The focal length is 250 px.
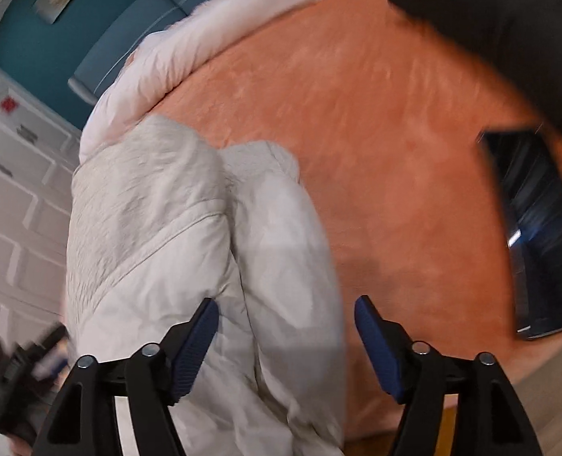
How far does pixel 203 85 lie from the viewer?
57.9 centimetres

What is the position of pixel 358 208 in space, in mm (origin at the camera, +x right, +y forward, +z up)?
(70, 214, 18)

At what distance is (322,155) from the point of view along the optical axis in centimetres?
25.7

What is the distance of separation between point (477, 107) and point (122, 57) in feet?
6.194

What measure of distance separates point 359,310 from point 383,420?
0.112 metres

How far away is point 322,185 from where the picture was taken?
0.242 meters

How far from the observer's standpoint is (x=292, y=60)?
399 millimetres

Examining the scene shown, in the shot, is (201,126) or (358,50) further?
(201,126)

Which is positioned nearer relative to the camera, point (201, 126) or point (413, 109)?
point (413, 109)

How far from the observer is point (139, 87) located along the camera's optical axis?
64.9cm

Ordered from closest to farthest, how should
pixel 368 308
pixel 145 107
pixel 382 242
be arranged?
pixel 368 308
pixel 382 242
pixel 145 107

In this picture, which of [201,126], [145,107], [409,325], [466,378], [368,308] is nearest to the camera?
[466,378]

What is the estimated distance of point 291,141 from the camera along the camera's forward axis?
290mm

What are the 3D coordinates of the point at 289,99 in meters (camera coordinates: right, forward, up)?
(0.012, 0.335, 0.194)

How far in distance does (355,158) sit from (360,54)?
227 mm

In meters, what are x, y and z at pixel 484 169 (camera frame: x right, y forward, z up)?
(0.185, 0.163, 0.055)

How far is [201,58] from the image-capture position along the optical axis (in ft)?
2.025

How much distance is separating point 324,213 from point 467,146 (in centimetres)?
16.2

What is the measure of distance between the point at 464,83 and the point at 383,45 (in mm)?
163

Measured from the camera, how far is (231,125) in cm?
38.2

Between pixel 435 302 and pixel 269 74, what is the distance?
0.459 metres

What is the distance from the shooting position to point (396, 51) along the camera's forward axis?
0.899 feet
